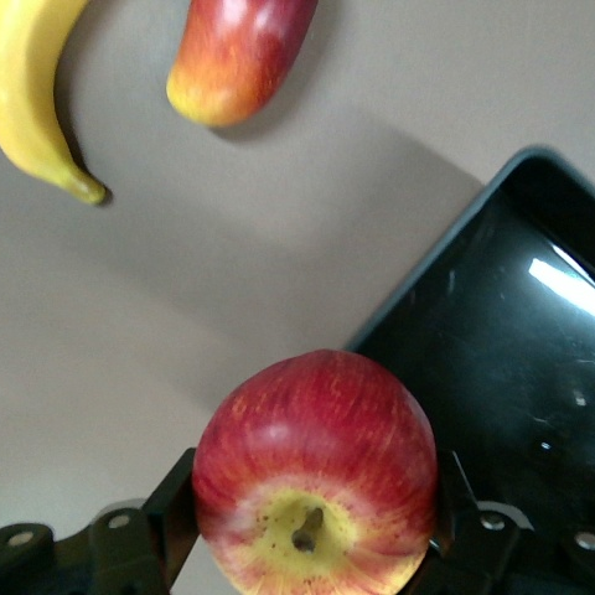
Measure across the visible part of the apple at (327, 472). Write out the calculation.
Actual span ≈ 6.7 cm
Endpoints: (193, 472), (436, 472)
Apparent span = 436 − 193 = 243 px
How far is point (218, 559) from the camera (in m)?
0.131
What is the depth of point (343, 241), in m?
0.337
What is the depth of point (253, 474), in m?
0.122
